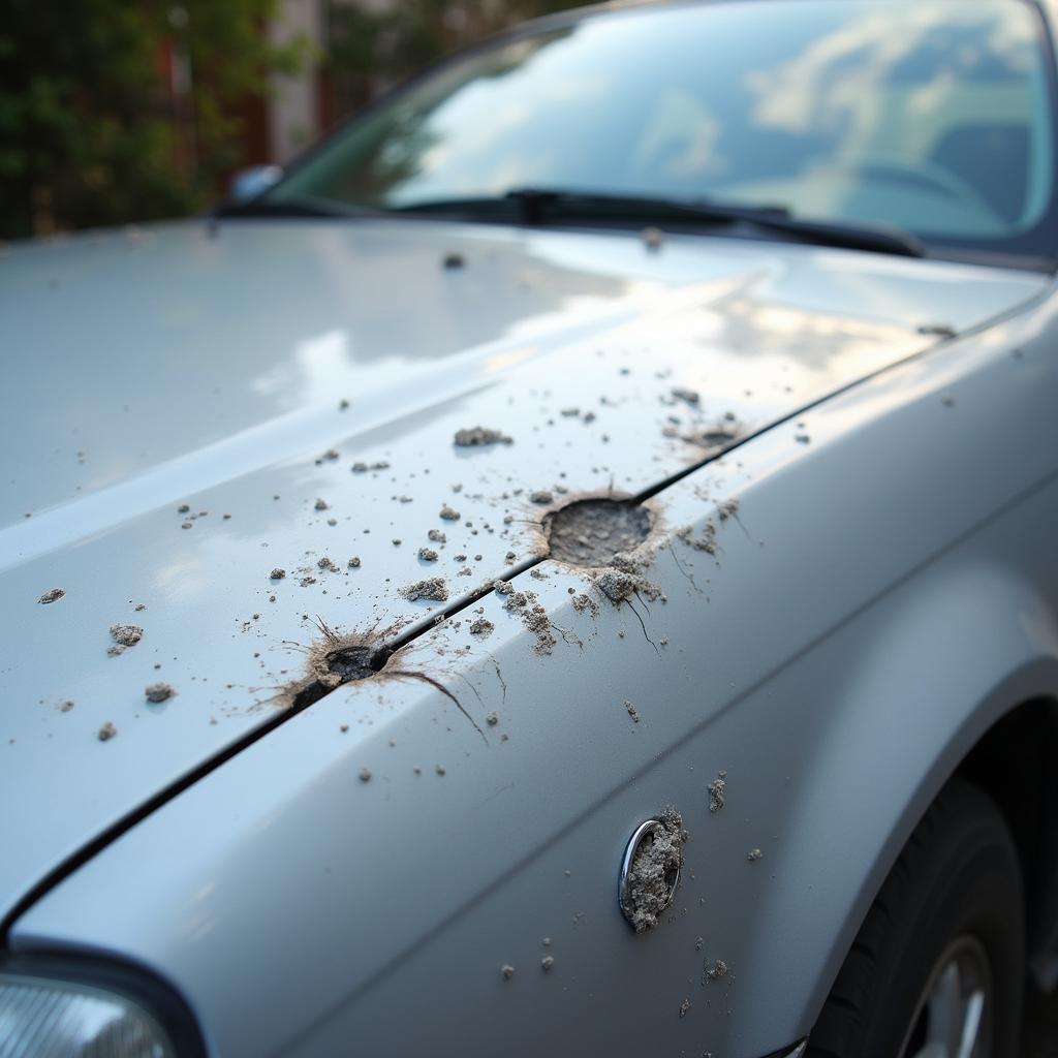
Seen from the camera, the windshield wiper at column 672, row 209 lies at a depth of 191 cm.
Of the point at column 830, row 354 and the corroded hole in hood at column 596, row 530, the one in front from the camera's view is the corroded hole in hood at column 596, row 530.
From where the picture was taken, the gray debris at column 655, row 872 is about 108 cm away.
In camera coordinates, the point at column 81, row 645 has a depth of 105 cm.
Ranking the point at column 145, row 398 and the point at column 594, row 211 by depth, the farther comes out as the point at column 594, row 211.
